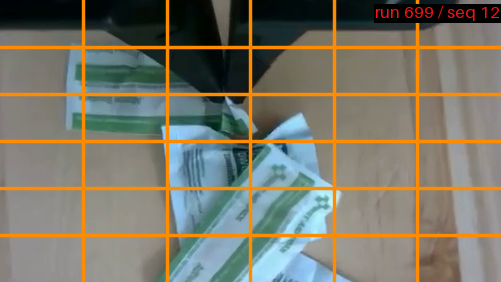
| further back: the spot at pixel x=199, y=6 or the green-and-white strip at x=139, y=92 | green-and-white strip at x=139, y=92 |
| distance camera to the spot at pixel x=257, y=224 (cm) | 9.7 |
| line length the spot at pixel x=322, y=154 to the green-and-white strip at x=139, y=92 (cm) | 7.5 |
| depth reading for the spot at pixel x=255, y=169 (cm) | 9.9 |
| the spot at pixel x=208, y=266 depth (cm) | 9.9 |
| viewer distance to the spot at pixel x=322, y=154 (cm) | 10.7 |
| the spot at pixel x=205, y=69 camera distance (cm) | 7.6 |
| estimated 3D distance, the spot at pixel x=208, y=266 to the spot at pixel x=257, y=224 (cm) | 2.3 |
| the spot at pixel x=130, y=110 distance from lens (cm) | 10.7 |
